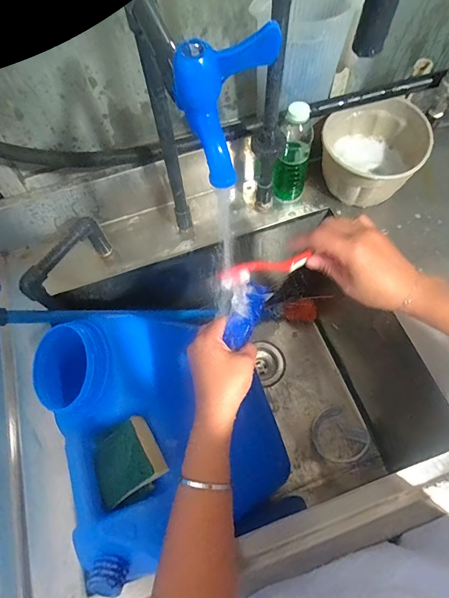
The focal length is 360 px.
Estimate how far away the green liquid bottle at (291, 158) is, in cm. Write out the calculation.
Endpoints: (302, 101), (285, 202)
Actual size: about 17.2 cm
Apparent size = sqrt((302 - 285)^2 + (202 - 101)^2) = 102 px
Depth = focal length * actual size / apparent size = 360 * 17.2 / 102 = 60.7 cm
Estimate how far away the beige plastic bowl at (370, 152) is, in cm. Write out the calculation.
Endpoints: (321, 141), (434, 141)
Actual size: about 19.5 cm
Apparent size = 434 - 321 = 113 px
Depth = focal length * actual size / apparent size = 360 * 19.5 / 113 = 62.1 cm
